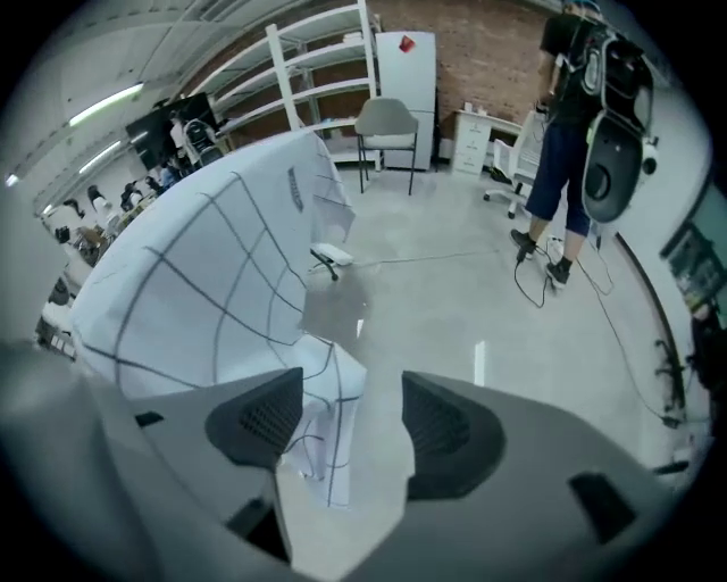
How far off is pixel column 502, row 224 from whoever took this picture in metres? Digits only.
1.020
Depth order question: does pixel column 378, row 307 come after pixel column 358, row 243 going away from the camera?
no
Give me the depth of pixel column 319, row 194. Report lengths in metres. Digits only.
0.507
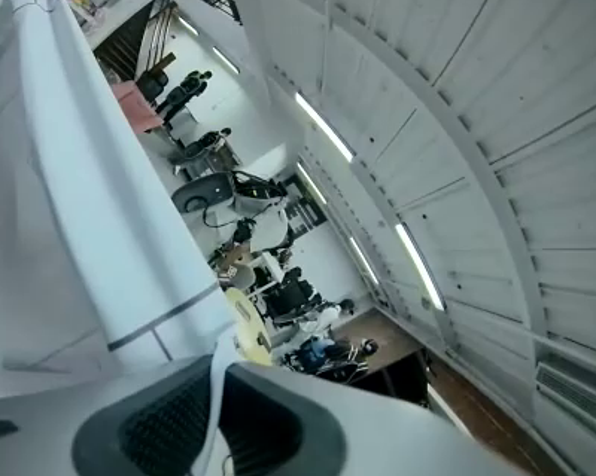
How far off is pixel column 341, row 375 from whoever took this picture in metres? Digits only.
2.304
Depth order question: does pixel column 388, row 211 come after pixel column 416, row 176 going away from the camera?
yes
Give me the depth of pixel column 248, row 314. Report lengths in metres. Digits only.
1.564
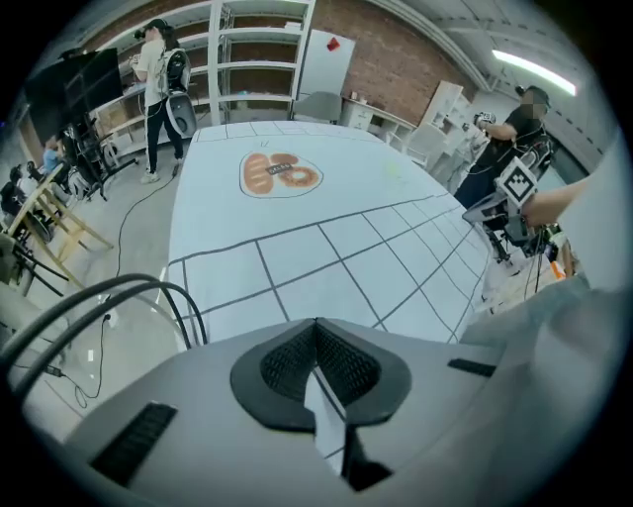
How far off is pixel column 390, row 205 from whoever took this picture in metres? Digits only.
0.217
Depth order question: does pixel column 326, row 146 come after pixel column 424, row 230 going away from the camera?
yes
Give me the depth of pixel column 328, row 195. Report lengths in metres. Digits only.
0.200
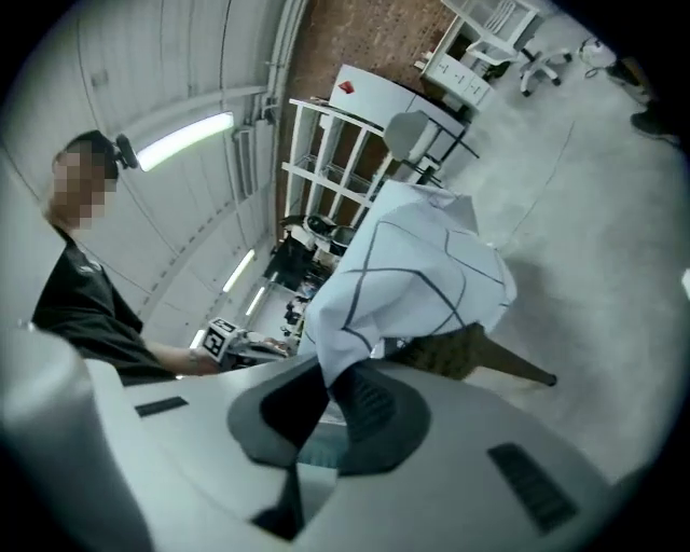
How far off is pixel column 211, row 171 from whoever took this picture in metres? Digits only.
1.799
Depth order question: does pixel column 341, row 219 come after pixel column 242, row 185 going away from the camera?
yes
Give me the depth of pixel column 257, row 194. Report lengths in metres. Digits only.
3.206
